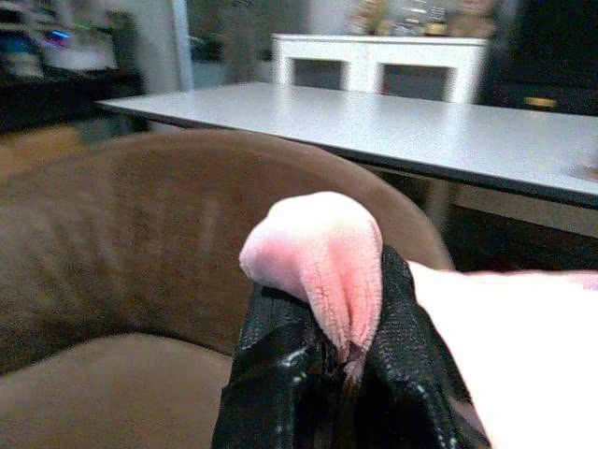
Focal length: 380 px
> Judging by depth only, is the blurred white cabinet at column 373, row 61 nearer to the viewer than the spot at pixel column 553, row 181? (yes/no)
no
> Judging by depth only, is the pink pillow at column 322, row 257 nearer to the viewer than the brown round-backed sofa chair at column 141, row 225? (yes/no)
yes
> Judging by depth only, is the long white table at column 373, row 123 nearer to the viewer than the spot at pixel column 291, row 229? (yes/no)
no
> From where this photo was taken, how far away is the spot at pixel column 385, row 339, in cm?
around 6.1 centimeters
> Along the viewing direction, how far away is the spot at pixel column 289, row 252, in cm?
around 6.5 centimeters
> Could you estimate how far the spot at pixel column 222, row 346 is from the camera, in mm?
around 694 millimeters
